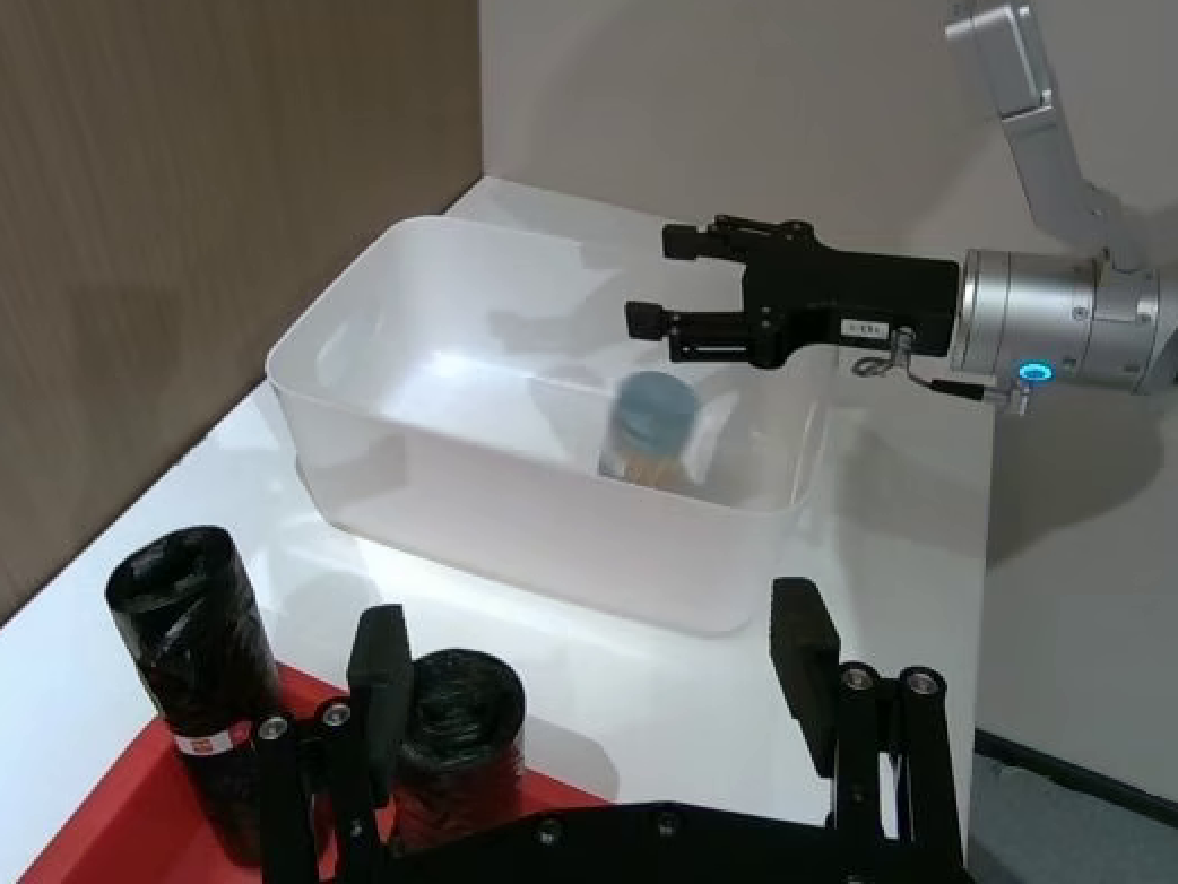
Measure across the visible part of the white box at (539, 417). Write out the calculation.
True span ≈ 22.0 cm
Opposite edges: (500, 577), (583, 244)
Span in pixels = √((583 − 500)² + (577 − 244)²) = 343 px
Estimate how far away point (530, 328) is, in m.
0.639
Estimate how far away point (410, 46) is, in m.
0.720
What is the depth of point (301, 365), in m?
0.520
